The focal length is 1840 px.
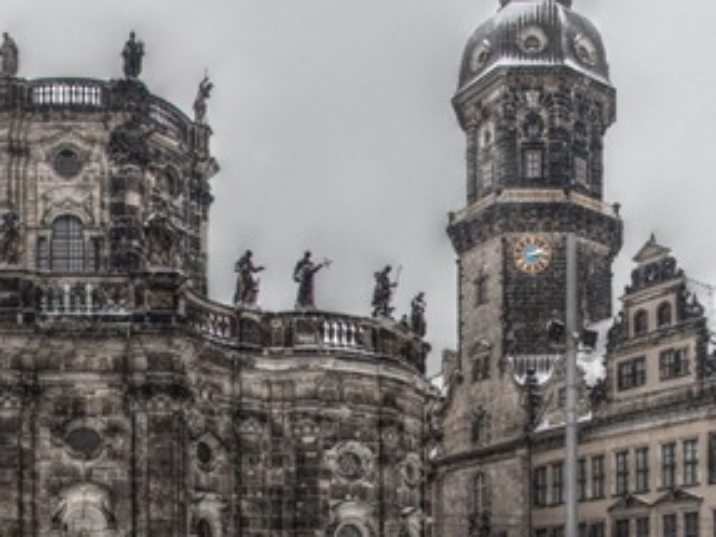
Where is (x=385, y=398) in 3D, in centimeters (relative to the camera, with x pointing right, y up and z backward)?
(89, -416, -5907)

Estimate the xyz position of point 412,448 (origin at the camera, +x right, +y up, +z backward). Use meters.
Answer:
(1.81, -5.89, -60.42)

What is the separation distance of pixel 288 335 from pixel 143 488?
7675mm

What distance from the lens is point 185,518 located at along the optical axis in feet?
179

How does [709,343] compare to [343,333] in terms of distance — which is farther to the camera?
[709,343]

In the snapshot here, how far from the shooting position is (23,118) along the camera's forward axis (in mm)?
59389

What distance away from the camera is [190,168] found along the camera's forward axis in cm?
6349

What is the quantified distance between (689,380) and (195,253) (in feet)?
76.7

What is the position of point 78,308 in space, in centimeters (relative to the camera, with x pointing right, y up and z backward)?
(-818, -117, -5460)

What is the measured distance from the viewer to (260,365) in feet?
191

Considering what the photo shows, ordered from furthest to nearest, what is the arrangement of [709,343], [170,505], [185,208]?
[709,343] > [185,208] > [170,505]

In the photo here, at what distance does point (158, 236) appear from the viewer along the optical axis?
5512 cm

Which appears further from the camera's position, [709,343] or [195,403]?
[709,343]

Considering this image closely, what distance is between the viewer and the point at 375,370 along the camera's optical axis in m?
58.9

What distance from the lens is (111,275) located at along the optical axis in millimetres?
54909

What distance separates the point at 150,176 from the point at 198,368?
24.7ft

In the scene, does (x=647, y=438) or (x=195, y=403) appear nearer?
(x=195, y=403)

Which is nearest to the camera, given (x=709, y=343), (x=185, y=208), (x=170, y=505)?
(x=170, y=505)

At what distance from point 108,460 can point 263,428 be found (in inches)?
236

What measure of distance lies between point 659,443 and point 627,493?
2.94 meters

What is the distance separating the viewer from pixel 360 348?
59314 millimetres

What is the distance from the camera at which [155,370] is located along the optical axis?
53.9 m

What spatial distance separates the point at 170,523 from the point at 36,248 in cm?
1101
